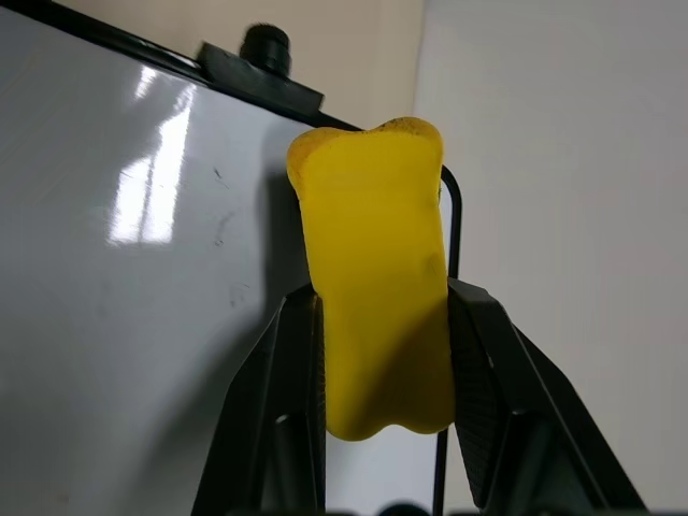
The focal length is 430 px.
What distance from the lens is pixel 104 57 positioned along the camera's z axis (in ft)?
0.274

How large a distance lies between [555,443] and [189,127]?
0.093m

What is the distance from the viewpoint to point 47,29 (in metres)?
0.078

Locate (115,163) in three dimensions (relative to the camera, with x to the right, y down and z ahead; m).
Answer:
(-0.045, -0.019, 0.085)

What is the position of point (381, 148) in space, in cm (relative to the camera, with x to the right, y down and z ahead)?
(0.9, -2.4, 9.4)

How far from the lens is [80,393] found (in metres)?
0.080

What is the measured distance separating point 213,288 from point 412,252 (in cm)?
4.5

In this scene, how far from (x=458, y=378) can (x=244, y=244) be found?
0.184 ft

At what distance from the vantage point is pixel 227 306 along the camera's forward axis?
0.097m

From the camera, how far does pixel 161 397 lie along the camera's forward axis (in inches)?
3.45

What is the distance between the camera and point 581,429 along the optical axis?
62mm

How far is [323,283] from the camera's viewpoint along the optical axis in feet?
0.295

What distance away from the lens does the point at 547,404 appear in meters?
0.064

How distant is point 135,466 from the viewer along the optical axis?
0.276 ft

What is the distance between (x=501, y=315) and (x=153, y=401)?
0.072m

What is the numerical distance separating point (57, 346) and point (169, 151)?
4.5cm

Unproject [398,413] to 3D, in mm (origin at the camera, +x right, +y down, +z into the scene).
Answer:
(12, 32, 88)

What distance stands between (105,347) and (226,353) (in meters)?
0.025
